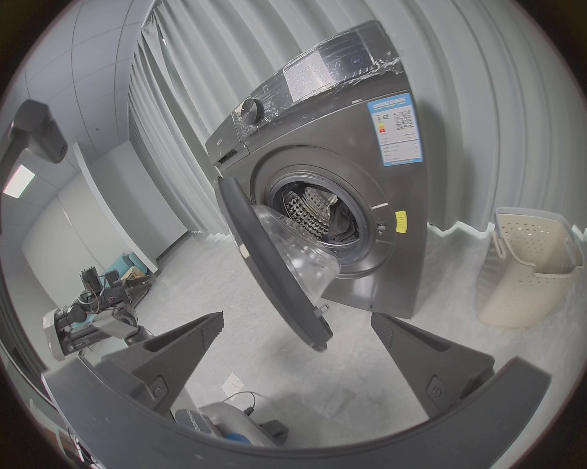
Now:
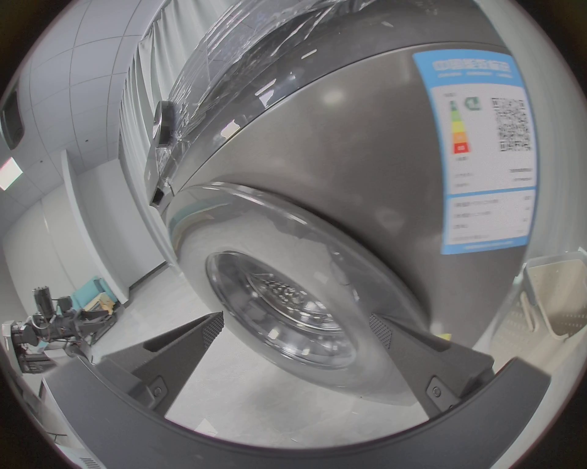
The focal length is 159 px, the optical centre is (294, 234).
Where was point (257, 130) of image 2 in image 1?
[313, 123]
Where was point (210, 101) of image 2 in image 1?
[290, 109]
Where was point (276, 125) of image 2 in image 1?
[320, 122]
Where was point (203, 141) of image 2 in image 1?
[286, 125]
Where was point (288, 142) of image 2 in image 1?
[324, 128]
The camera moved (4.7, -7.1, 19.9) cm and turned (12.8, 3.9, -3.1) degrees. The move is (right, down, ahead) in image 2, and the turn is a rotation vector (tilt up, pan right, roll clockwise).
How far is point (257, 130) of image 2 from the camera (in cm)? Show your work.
Same point in image 1: (313, 123)
Lens distortion: too large to triangulate
Estimated depth ≈ 8.7 cm
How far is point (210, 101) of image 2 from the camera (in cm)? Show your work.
Same point in image 1: (290, 109)
Lens distortion: too large to triangulate
Estimated depth ≈ 8.7 cm
